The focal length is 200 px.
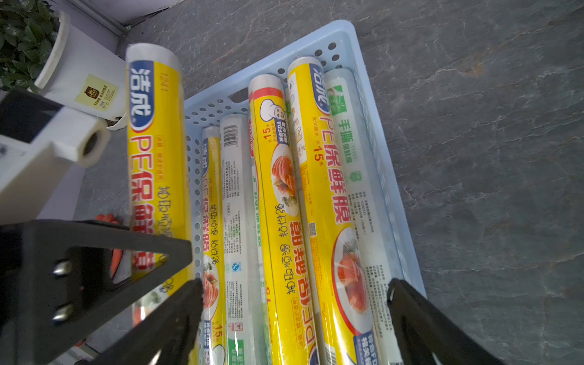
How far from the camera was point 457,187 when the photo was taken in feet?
0.663

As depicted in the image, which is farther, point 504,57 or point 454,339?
point 504,57

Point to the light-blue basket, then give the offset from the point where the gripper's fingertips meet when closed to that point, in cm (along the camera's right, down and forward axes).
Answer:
[344,35], offset (4.6, -18.1, 10.4)

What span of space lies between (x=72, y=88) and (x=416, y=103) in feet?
1.890

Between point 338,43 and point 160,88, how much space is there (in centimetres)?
17.1

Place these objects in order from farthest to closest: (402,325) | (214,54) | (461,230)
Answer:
(214,54), (461,230), (402,325)

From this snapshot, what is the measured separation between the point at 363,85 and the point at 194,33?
42.8cm

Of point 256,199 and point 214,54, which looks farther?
point 214,54

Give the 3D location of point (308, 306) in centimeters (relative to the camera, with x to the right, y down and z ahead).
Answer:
(1.4, 10.0, 17.2)

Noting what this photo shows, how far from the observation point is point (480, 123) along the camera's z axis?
20.5cm

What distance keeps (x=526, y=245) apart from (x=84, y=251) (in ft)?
1.044

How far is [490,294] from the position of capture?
177 mm

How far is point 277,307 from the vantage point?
16.7cm

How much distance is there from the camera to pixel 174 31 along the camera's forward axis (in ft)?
1.526

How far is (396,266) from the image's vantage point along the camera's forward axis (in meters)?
0.169

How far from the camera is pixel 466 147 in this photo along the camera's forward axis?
206 mm

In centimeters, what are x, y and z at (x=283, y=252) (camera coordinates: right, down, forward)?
(-0.7, 5.9, 17.5)

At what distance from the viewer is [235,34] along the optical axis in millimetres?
381
